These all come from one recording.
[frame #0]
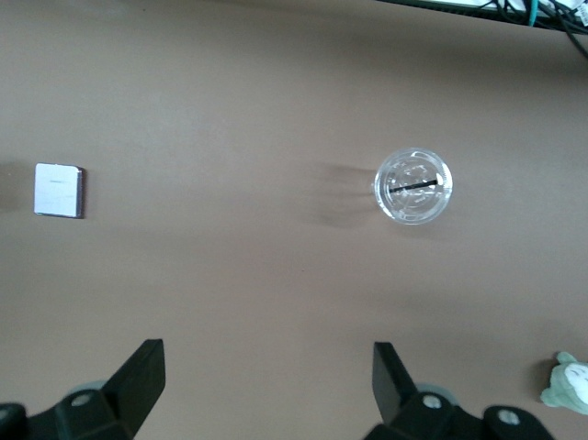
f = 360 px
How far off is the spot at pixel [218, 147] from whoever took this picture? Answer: 23.4 inches
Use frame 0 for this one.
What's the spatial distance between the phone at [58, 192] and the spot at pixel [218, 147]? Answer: 10.9 inches
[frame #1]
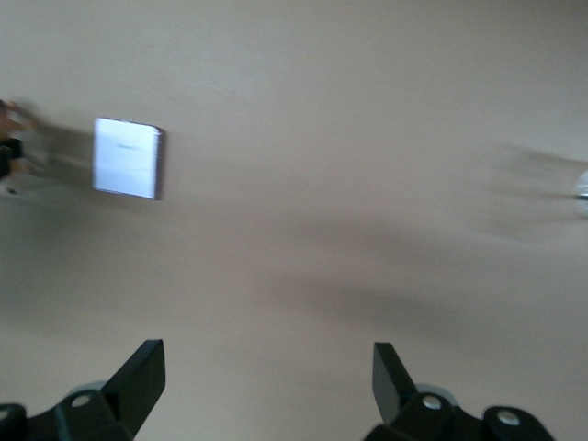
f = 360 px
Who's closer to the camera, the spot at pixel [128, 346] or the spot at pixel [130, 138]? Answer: the spot at pixel [130, 138]
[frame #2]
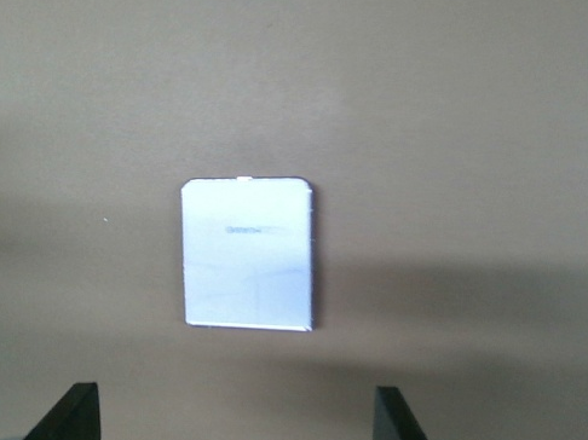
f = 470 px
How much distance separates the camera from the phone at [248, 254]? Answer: 10.2 inches
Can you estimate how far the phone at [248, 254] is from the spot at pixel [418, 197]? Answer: 3.9 inches
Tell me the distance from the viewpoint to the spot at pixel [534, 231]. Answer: 10.1 inches
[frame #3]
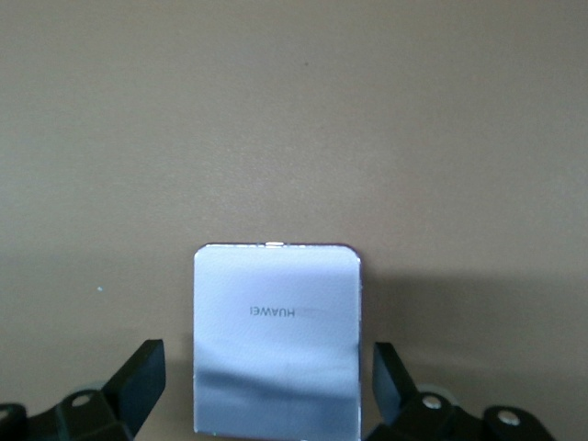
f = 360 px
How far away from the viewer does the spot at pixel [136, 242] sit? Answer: 7.0 inches
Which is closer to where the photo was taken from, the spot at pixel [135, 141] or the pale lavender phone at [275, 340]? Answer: the pale lavender phone at [275, 340]
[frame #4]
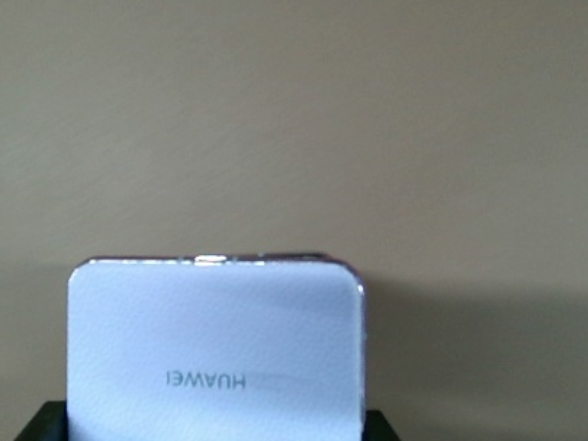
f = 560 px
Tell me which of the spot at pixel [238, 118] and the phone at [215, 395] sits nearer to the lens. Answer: the phone at [215, 395]
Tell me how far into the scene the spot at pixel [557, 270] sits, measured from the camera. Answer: 7.4 inches
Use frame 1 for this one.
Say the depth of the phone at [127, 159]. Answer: 16.3 inches
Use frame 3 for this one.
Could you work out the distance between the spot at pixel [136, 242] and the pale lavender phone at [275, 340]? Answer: 3.4 inches
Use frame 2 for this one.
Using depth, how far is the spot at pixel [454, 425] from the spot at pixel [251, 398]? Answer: 4.7 inches
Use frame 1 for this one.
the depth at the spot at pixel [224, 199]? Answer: 17.0 inches
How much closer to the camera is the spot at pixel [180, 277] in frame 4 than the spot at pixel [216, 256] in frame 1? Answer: 12.4 inches
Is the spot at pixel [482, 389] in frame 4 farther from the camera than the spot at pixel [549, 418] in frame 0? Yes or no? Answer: no
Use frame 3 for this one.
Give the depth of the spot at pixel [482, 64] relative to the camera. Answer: 6.4 inches
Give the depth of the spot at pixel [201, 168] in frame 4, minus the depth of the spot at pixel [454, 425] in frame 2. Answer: -3.0 inches
